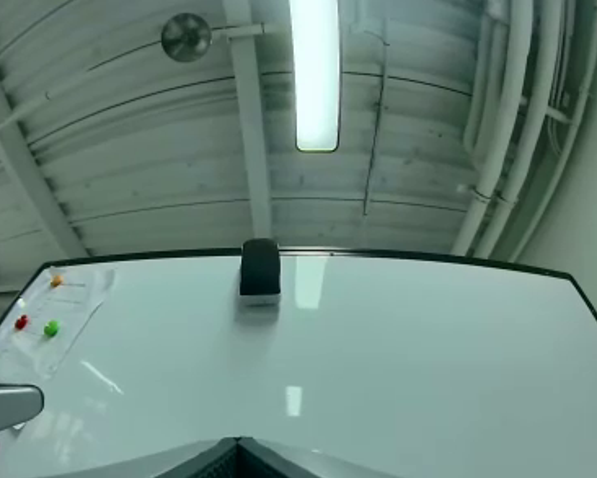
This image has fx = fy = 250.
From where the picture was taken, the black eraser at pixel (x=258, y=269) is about 31 cm away.
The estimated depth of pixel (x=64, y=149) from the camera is 126 cm.
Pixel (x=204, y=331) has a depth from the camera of 27 cm.
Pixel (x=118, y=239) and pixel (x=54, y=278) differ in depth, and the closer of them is pixel (x=54, y=278).
